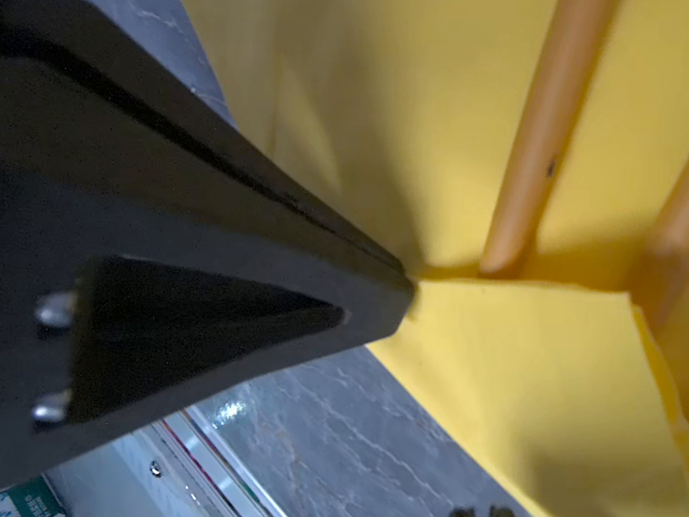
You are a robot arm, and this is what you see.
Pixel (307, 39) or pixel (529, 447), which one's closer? Pixel (529, 447).
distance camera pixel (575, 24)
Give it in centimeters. 7.0 centimeters.
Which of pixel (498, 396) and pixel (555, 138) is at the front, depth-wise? Pixel (555, 138).
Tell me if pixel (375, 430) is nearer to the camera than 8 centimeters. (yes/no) No.
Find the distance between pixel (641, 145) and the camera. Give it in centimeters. 6.9 centimeters.
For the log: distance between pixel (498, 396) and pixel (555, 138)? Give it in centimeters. 5.1 centimeters.
